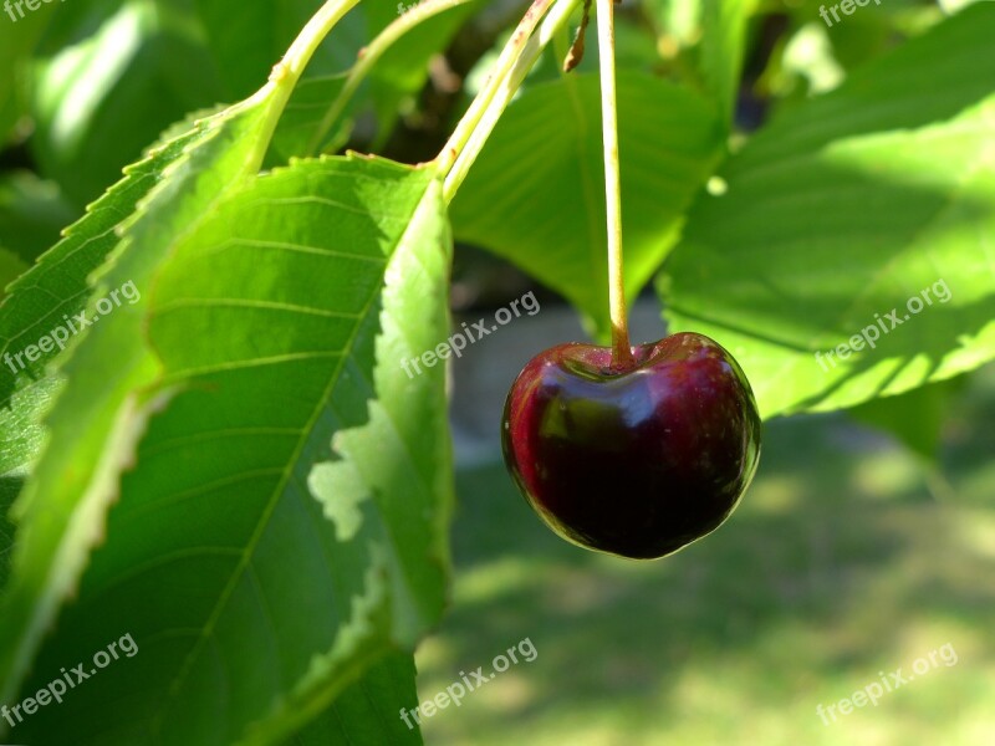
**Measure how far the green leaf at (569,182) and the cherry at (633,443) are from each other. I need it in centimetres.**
8.2 centimetres

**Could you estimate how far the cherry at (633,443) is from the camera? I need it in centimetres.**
15.5 centimetres

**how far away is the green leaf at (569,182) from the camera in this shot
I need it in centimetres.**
23.1 centimetres

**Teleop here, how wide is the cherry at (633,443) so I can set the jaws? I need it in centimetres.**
2.3 centimetres

